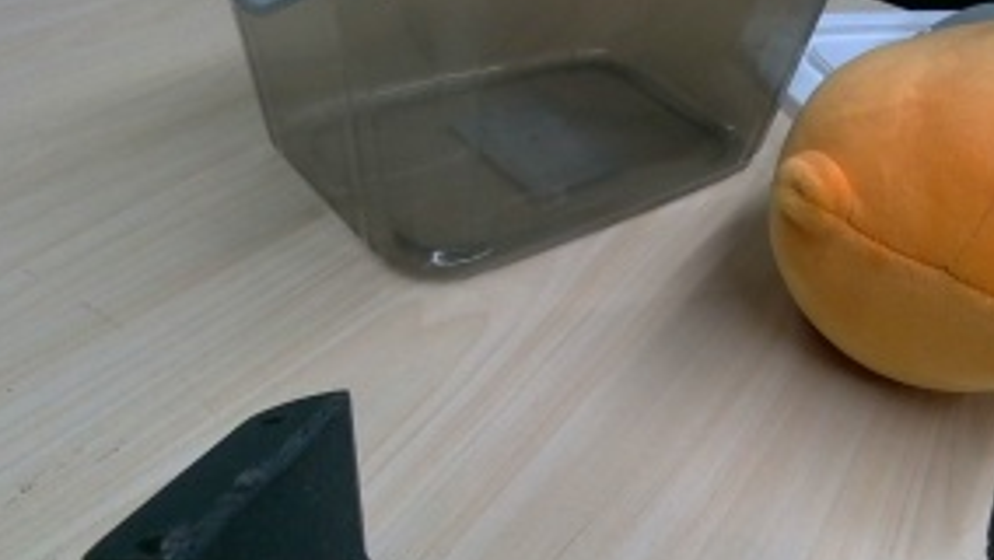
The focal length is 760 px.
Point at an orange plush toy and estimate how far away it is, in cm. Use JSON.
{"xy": [978, 208], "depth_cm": 20.4}
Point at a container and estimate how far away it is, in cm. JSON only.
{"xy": [509, 96], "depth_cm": 23.0}
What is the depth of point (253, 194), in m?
0.290
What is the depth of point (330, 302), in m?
0.257
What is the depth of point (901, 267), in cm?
21.6
